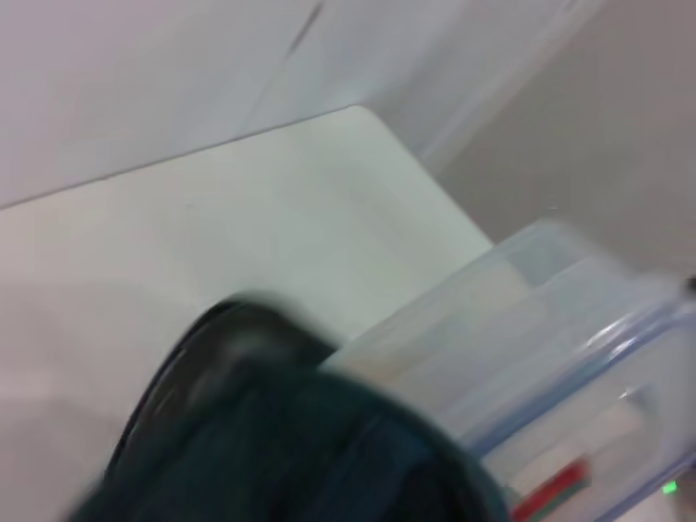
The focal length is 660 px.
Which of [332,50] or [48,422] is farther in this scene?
[332,50]

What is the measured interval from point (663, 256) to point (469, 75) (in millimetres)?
853

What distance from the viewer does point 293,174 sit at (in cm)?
63.3

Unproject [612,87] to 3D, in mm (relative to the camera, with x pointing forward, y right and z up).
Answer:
(1523, 618, 404)

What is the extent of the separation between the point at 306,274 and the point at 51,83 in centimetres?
25.8

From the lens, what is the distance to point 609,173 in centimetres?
160.2

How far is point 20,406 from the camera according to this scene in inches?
14.64

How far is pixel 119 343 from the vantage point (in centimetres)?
42.8

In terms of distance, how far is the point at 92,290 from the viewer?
44.0cm

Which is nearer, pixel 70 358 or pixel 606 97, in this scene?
pixel 70 358

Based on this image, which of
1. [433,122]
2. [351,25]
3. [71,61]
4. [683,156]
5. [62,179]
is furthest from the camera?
[683,156]

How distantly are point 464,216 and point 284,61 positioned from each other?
31.3 cm

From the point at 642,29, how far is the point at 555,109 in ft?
0.810

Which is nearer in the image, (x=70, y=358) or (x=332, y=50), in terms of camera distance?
(x=70, y=358)

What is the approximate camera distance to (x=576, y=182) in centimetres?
164.8

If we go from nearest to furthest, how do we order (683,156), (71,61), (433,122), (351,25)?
(71,61) < (351,25) < (433,122) < (683,156)

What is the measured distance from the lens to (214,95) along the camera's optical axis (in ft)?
1.682

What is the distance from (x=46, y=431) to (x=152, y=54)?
0.231 m

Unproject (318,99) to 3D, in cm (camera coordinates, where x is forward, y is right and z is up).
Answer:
(67.4, -2.3, 16.8)

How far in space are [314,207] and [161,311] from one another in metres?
0.210

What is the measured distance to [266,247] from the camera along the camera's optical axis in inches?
21.89

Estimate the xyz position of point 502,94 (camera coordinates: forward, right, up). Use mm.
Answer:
(1482, 360, 380)

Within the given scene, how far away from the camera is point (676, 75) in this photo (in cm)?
145.2
